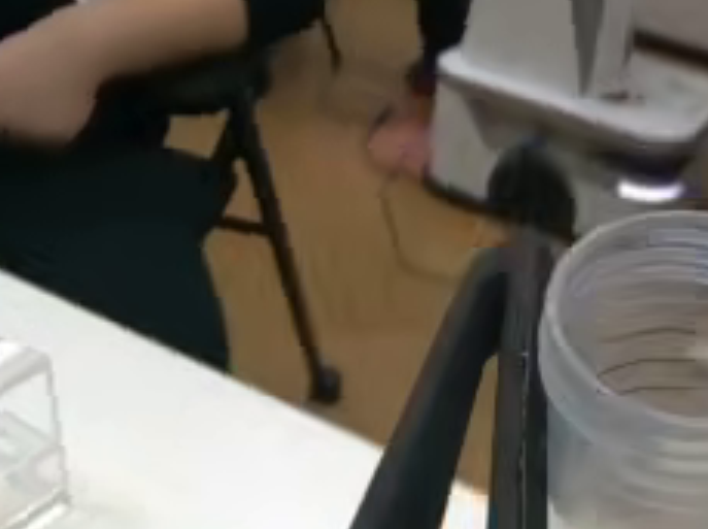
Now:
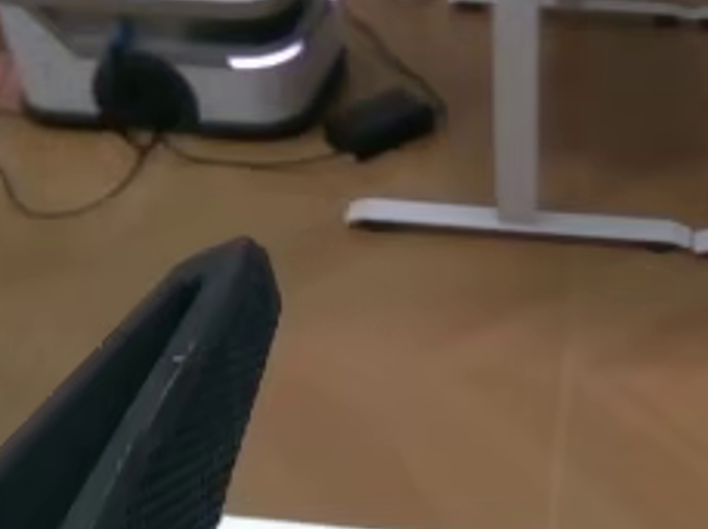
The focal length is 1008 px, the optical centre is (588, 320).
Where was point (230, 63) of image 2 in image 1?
[617, 188]
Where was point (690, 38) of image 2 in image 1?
out of view
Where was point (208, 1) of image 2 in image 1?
[617, 130]
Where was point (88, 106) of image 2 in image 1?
[480, 190]
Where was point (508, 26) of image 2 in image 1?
out of view
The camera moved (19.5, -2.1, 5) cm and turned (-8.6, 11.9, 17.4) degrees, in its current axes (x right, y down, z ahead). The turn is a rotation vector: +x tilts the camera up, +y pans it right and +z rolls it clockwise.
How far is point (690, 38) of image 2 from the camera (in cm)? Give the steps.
Match in image 1: out of view, so can't triangulate
Depth ~ 238.8 cm
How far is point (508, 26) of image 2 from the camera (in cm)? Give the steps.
Match in image 1: out of view, so can't triangulate
Depth ~ 148.3 cm
